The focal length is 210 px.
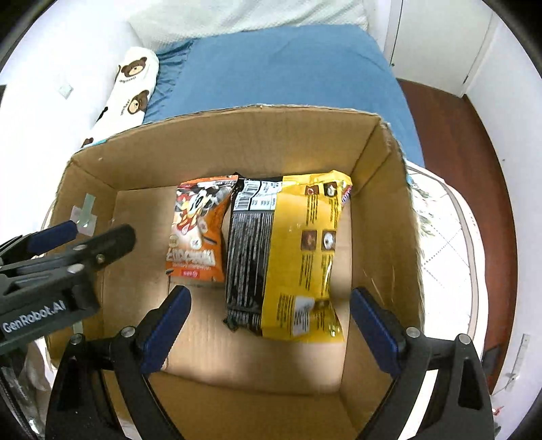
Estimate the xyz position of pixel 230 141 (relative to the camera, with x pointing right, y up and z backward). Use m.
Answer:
(-0.035, 0.077, -0.172)

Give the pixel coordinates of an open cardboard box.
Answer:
(382,210)

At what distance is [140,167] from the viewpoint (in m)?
0.204

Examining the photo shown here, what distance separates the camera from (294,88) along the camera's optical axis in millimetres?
632

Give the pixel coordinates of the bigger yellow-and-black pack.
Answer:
[287,254]

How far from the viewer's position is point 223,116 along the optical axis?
0.464 ft

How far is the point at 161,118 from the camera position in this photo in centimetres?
73.2

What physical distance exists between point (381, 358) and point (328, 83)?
2.662 ft

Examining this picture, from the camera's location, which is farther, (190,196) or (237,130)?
(190,196)

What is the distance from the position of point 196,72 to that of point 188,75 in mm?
45

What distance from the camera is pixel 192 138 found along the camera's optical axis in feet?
0.541

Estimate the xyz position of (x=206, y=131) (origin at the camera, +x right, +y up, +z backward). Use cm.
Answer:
(-5.3, 8.2, -15.7)

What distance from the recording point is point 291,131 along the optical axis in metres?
0.156

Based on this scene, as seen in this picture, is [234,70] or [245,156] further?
[234,70]

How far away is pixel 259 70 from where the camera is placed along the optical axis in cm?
68.3

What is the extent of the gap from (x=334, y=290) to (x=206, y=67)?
3.507 feet

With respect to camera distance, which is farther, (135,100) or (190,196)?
(135,100)

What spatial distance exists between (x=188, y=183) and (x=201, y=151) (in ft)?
0.190

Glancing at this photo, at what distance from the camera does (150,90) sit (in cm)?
77.7
